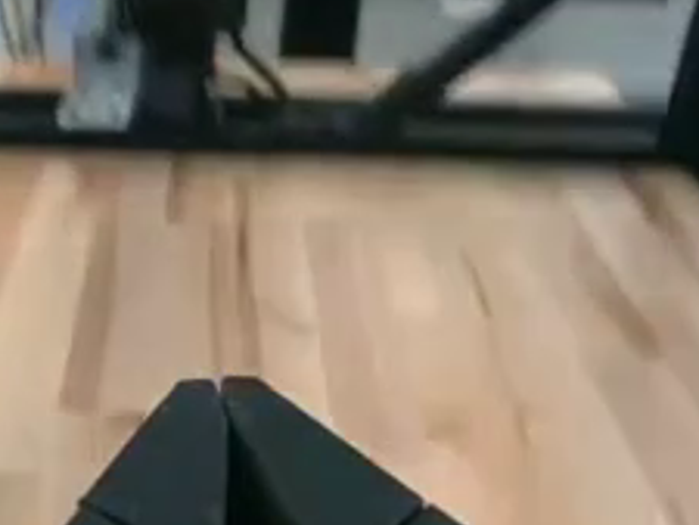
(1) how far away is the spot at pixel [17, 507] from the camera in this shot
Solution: I'd say 41.0cm.
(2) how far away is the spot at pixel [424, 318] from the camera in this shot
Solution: I'd say 57.0cm.
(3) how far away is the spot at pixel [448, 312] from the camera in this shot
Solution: I'd say 57.5cm.
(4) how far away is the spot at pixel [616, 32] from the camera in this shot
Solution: I'd say 98.3cm.
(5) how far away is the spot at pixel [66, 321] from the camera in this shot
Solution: I'd say 52.6cm.
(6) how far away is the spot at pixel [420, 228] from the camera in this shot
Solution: I'd say 65.5cm.
